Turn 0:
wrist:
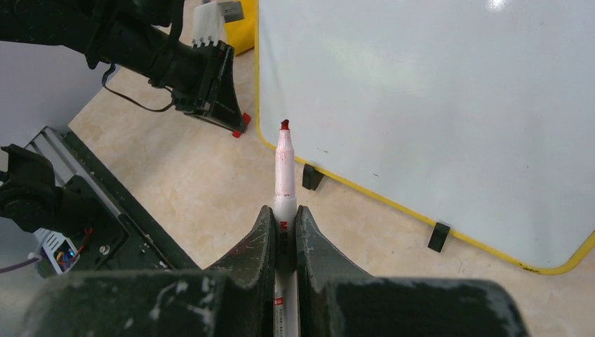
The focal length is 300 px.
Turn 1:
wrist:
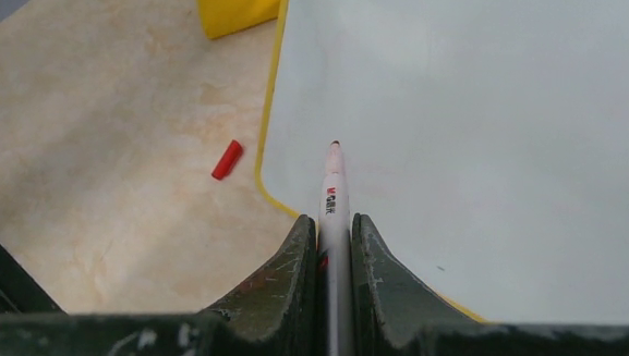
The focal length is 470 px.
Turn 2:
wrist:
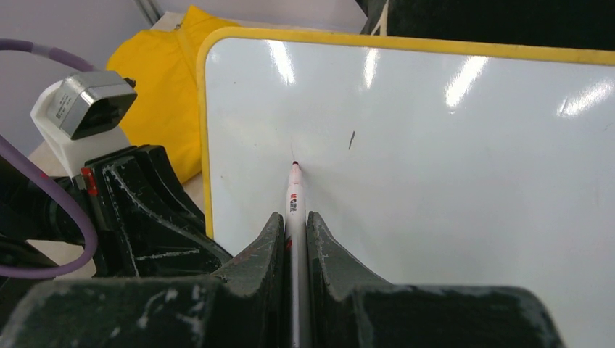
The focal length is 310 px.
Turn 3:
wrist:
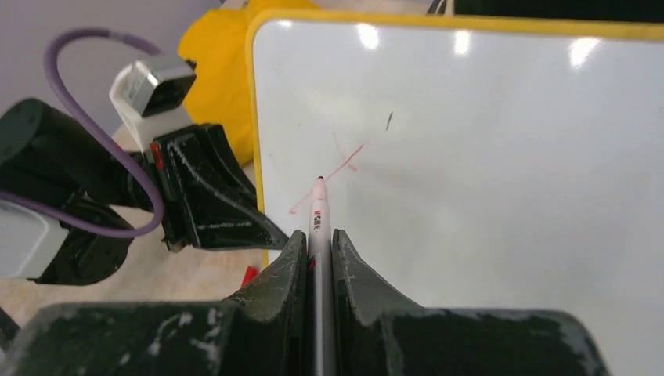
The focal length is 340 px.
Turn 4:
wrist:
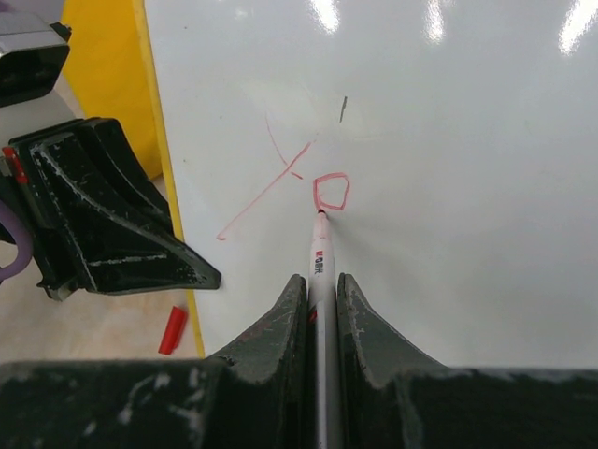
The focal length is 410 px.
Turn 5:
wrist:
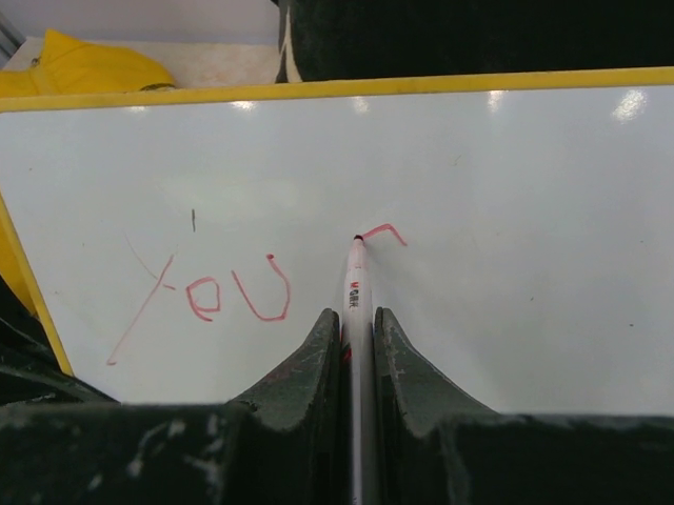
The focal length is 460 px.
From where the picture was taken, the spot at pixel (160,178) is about 21cm away.
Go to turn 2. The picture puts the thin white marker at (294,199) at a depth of 15cm.
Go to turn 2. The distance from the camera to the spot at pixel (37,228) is 24cm.
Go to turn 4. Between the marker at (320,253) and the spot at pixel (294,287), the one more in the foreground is the spot at pixel (294,287).
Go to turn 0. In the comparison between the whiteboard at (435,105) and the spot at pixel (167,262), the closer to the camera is the whiteboard at (435,105).
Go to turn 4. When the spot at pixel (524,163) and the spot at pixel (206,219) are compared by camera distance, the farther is the spot at pixel (206,219).
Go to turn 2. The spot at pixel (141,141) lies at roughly 44cm from the camera.
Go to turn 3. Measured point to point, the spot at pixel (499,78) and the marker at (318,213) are 11cm apart.
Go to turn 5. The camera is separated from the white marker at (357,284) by 16cm.
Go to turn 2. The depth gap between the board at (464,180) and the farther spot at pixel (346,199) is 3cm.
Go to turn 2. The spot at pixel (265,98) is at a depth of 19cm.
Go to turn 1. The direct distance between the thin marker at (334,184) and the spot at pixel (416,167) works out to 17cm.
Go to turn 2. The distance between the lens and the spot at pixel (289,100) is 18cm.
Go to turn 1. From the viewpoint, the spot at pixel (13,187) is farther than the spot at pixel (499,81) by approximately 24cm.
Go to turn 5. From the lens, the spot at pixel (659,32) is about 24cm away.
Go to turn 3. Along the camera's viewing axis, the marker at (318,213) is 16cm out.
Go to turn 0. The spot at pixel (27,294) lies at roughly 47cm from the camera.
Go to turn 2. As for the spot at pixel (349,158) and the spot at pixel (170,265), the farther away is the spot at pixel (170,265).
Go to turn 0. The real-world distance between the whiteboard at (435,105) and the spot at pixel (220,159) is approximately 31cm.
